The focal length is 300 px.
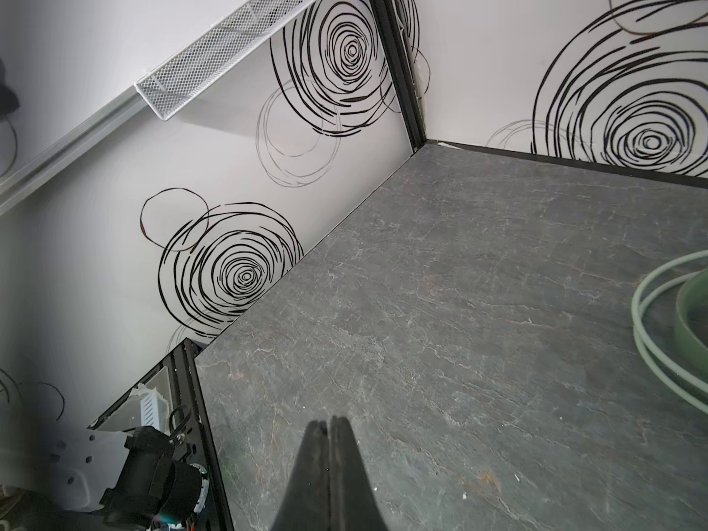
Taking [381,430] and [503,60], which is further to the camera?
[503,60]

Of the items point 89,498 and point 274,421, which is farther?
point 274,421

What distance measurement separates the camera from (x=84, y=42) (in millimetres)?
381

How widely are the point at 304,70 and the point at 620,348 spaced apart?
2.056 feet

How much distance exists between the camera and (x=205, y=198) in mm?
554

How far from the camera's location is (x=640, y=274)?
1.242ft

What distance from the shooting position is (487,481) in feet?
1.014

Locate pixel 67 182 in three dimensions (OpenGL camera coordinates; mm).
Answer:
(-453, 124, -424)

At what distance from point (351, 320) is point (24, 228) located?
0.534m

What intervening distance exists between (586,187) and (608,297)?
18.7 cm

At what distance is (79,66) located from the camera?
386 mm

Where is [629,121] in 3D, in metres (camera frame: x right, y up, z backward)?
(0.397, 0.197, -0.472)

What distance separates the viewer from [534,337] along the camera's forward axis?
1.237 ft

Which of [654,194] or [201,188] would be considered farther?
[201,188]

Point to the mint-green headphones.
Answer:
(690, 339)

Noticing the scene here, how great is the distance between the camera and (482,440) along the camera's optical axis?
33.1 cm

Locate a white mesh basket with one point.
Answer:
(210, 59)

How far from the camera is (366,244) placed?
0.597 meters

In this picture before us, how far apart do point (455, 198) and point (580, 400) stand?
1.175 feet
